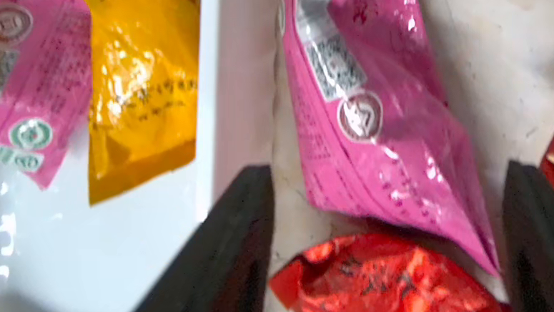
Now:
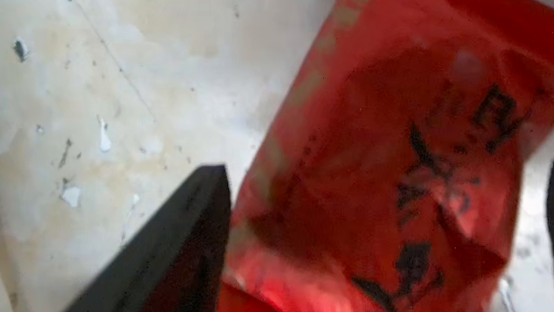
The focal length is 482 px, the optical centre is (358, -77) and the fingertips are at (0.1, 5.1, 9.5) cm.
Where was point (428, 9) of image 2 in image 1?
out of view
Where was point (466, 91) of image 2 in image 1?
out of view
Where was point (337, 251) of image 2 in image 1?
out of view
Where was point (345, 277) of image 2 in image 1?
out of view
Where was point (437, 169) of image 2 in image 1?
out of view
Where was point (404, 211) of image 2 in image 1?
out of view
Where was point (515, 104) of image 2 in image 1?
out of view
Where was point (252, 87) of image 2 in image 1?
[551, 44]
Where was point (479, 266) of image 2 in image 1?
out of view
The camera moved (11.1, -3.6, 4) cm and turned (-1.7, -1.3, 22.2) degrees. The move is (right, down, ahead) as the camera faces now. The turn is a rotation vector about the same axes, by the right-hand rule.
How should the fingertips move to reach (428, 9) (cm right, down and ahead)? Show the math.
Match in image 1: out of view, so can't triangulate
Estimated depth ≈ 9.1 cm
Right of the camera = (x − centre x) × depth ÷ focal length = (428 − 358) × 9.1 ÷ 482 = 1.3 cm
Down from the camera = (y − centre y) × depth ÷ focal length = (9 − (-77)) × 9.1 ÷ 482 = 1.6 cm
From the fingertips = (right, down, depth) − fingertips = (1.3, 1.6, 9.1) − (0.1, 5.1, 9.5) = (1.2, -3.5, -0.4) cm
Between the fingers? no
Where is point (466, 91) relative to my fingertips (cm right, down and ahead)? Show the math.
Match in image 1: out of view, so can't triangulate
Estimated depth ≈ 8.9 cm
Right of the camera ≈ 2.0 cm
Down from the camera ≈ 2.9 cm
From the fingertips = (right, down, depth) − fingertips = (2.0, 2.9, 8.9) − (0.1, 5.1, 9.5) = (1.9, -2.2, -0.6) cm
Between the fingers? no
